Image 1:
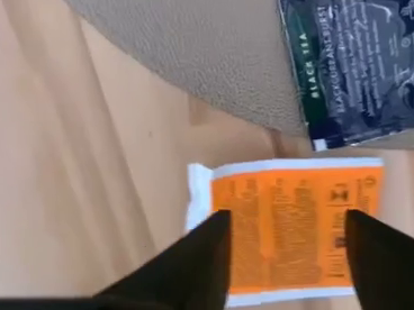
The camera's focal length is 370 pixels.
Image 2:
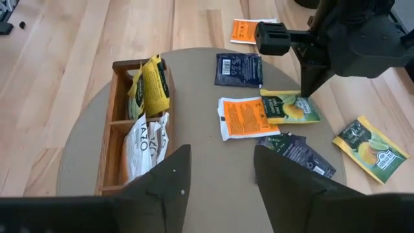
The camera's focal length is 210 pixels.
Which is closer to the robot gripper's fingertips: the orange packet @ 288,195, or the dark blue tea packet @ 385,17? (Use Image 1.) The orange packet.
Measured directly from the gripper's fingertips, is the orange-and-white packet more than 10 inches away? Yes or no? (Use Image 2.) No.
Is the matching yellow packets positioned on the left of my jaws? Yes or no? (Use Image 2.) Yes.
